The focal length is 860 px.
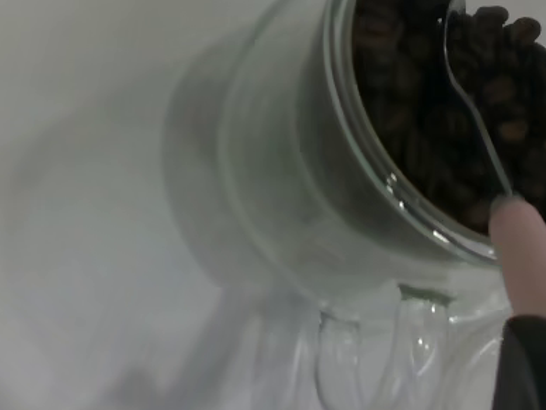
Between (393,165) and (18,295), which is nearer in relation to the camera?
(393,165)

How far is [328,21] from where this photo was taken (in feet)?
0.629

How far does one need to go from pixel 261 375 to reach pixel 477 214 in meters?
0.080

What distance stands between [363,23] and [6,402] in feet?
0.412

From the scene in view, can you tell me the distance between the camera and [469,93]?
0.678 ft

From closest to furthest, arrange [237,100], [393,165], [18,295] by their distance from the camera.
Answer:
[393,165] < [18,295] < [237,100]

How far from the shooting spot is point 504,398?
0.125 m

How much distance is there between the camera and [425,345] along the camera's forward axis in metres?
0.261

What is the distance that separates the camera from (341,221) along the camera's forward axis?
22.1cm

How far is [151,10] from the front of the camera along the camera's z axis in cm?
25.9

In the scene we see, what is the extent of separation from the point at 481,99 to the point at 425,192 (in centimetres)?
3.3

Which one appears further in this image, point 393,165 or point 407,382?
point 407,382

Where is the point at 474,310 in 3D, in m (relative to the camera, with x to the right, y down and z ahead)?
(0.063, 0.033, 0.270)

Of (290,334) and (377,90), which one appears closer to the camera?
(377,90)

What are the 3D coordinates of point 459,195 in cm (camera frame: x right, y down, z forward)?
(4.2, -0.2, 19.4)

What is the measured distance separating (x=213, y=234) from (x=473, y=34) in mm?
90

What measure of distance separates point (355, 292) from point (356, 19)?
0.280 ft

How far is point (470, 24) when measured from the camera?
21.5cm

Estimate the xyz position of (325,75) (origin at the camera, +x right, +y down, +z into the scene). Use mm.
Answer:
(12, -29, 190)

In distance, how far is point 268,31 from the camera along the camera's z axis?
0.886ft

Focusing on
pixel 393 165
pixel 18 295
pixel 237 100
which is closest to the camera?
pixel 393 165

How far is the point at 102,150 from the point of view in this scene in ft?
0.787

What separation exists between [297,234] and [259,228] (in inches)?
0.44
